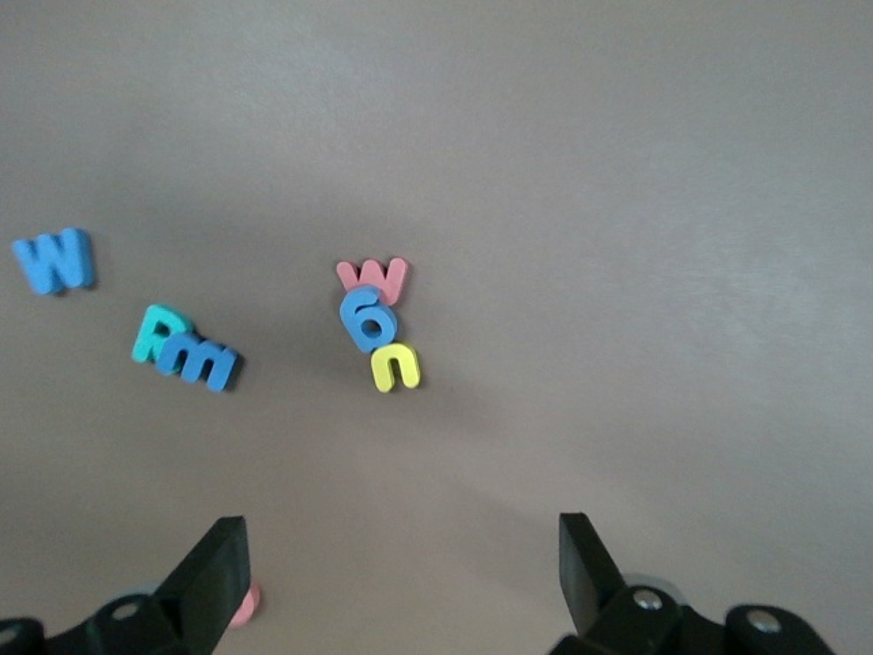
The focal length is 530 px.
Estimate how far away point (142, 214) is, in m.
0.282
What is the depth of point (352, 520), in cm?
29.8
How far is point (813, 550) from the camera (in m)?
0.276
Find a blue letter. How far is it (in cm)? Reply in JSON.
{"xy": [56, 259], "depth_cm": 28.0}
